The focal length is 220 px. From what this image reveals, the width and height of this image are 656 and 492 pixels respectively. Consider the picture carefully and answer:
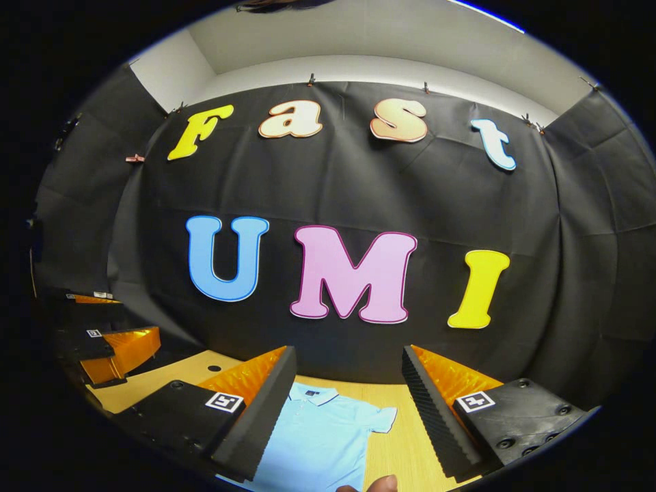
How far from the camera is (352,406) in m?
0.51

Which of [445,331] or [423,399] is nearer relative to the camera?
[423,399]

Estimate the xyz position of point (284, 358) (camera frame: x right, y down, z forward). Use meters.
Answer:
(-0.030, 0.081, 0.121)

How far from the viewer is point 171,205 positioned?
26.03 inches

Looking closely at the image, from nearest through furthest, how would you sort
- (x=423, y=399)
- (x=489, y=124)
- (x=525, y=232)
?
(x=423, y=399)
(x=525, y=232)
(x=489, y=124)

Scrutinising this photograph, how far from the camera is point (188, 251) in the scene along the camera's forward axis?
2.150ft

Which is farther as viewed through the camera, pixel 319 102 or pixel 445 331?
pixel 319 102

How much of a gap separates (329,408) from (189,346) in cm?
65.9

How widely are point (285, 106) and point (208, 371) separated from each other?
3.913 feet

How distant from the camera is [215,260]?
658 mm

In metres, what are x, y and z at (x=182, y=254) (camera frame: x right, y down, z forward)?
(-0.529, 0.030, 0.661)

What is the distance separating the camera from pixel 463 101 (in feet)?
2.17

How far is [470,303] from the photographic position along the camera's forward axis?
0.58 m

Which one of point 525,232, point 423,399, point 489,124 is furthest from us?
point 489,124

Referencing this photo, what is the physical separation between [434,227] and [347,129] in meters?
0.48

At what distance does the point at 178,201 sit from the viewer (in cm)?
65.9

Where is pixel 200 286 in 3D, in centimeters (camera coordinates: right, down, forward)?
(-44.5, 15.4, 65.4)

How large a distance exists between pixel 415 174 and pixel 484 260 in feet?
1.28

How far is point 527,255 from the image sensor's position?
552 millimetres

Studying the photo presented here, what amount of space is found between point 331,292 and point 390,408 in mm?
473

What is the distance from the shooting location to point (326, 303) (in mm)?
636

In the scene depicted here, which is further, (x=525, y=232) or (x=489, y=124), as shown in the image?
(x=489, y=124)

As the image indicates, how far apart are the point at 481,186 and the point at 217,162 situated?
0.94m
